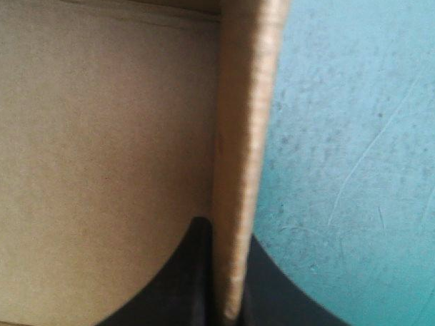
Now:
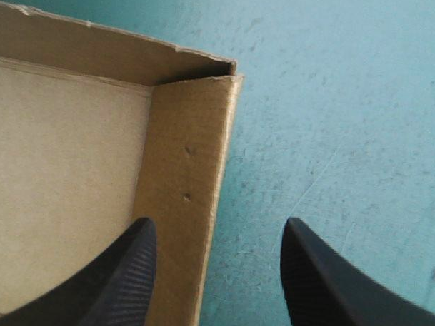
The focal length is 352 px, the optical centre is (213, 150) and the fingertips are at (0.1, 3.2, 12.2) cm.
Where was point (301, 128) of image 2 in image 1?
[363, 53]
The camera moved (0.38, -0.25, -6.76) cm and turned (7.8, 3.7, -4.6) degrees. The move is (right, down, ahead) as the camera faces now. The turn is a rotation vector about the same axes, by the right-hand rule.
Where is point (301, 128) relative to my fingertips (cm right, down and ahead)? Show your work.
In image 1: (363, 53)
Lens distortion: small
Without the rotation = (363, 53) rotated by (-7.8, -3.7, 4.6) degrees = (338, 115)
Parallax in x = 338 - 301 = 37 px
Pixels from centre = 338 - 213 = 125 px
Depth = (focal length * move right - pixels from centre * move ahead) / parallax = (352 * 0.38 - 125 * (-6.76)) / 37 = (133.76 - (-845)) / 37 = 978.76 / 37 = 26.5 cm
Right of the camera = (x - centre x) * depth / focal length = (301 - 213) * 26.5 / 352 = 6.6 cm
Down from the camera = (y - centre y) * depth / focal length = (128 - 150) * 26.5 / 352 = -1.7 cm
From the fingertips = (right, down, depth) - fingertips = (6.6, -1.7, 26.5) - (0.1, 3.2, 12.2) = (6.5, -4.9, 14.3) cm
If I closed now, would that point be between the fingertips? no
